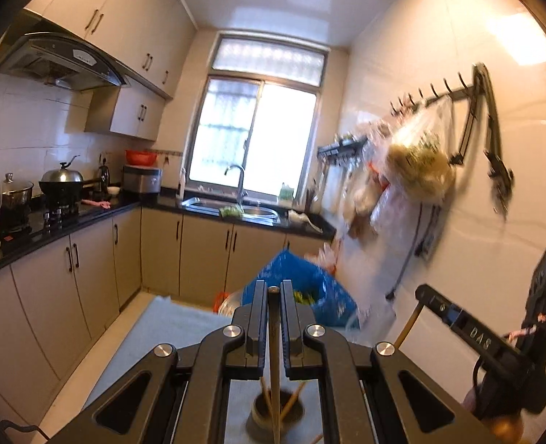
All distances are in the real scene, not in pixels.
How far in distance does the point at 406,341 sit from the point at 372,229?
579mm

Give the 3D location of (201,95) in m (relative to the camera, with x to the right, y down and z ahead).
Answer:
(-0.698, -1.240, 1.850)

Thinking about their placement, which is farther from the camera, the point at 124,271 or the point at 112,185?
the point at 112,185

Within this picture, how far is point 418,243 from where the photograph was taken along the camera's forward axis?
2.117 ft

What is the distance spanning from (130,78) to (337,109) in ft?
5.89

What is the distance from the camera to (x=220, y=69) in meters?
1.87

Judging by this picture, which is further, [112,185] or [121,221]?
[112,185]

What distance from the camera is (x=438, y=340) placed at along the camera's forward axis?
0.44 metres

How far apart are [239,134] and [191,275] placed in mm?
1366

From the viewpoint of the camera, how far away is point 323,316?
0.69 metres

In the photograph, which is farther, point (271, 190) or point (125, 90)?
point (271, 190)

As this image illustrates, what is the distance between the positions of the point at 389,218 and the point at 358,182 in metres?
0.47

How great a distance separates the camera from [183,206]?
5.014 ft

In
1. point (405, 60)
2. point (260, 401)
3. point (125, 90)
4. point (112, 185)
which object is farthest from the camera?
point (112, 185)

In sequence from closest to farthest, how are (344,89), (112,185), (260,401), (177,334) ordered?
(260,401) → (177,334) → (112,185) → (344,89)

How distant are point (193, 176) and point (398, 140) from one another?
1.93 meters

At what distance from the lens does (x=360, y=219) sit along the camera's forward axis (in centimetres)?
109.1

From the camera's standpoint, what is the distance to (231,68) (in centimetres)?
188.7

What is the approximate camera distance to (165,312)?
1.750 feet

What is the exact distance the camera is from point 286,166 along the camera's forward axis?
207.5 cm

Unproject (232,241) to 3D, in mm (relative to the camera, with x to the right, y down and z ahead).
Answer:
(-283, 134, 1526)

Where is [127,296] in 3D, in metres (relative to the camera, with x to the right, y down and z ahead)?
(-1.106, 0.559, 1.362)

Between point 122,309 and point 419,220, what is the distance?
1866 mm
